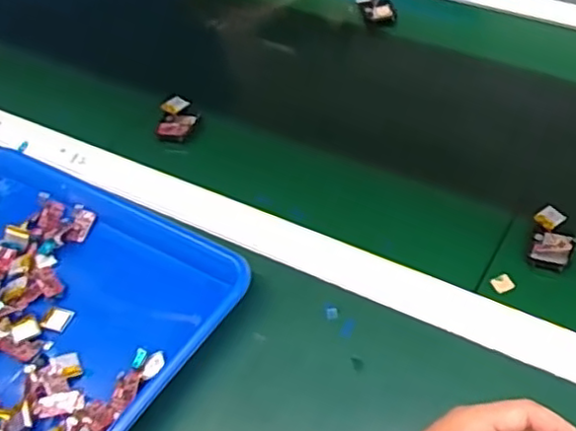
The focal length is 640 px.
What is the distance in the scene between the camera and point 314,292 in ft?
1.735

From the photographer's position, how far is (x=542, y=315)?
48.9cm

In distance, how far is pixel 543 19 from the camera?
735 mm

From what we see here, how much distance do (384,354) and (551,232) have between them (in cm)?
18.0

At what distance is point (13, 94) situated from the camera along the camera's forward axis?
166.7 cm

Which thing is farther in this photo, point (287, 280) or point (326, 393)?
point (287, 280)

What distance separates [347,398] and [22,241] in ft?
1.066

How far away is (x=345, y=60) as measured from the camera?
1429mm

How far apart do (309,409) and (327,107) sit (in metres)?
1.371

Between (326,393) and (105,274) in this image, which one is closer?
(326,393)

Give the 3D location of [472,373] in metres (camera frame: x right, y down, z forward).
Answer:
(0.138, 0.118, 0.452)

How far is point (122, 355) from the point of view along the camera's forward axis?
0.520 m

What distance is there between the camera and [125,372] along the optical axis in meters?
0.506

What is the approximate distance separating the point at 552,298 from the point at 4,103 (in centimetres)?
149.3

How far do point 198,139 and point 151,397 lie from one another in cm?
29.7

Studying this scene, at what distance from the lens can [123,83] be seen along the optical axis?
1.879m

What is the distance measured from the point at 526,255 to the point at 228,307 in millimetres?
246

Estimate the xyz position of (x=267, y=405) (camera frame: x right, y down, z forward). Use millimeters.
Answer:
(-13, 143, 480)

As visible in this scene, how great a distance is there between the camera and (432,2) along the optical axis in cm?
75.2

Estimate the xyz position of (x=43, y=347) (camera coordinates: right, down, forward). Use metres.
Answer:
(-0.185, 0.106, 0.544)
